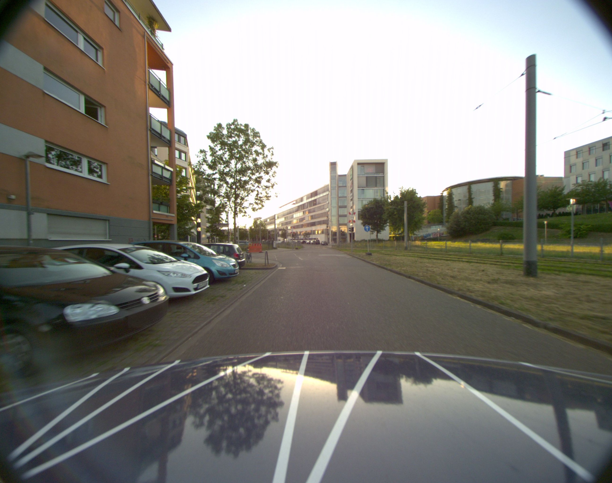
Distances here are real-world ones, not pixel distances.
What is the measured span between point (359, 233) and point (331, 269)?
51.7 meters

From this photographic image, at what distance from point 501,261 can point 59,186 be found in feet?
72.8

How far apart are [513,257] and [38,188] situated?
26446 mm

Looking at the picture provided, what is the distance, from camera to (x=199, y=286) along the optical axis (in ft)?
18.5

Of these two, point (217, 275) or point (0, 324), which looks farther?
point (217, 275)

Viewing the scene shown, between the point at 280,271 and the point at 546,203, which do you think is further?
the point at 546,203

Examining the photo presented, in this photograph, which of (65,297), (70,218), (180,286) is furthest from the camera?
(70,218)

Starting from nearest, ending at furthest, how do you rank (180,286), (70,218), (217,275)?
(180,286) < (217,275) < (70,218)

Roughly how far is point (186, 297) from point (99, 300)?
7.16ft

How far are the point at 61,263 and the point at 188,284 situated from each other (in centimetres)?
214

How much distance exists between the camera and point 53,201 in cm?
841

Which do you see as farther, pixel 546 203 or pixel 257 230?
pixel 546 203

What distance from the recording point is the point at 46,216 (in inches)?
323

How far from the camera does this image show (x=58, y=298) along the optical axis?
287cm

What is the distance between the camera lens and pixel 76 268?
3.76 metres

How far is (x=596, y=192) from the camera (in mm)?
47690

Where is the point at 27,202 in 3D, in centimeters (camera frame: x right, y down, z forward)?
(-980, -144, 753)

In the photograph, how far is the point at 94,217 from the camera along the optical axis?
32.7 ft

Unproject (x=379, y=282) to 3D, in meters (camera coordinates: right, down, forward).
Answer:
(2.84, 1.53, 8.49)

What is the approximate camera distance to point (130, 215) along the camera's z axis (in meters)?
12.0

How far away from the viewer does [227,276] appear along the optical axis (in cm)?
780

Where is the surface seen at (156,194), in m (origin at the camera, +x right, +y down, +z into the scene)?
(-13.32, -4.32, 18.99)

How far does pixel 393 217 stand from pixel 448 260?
21.1 m
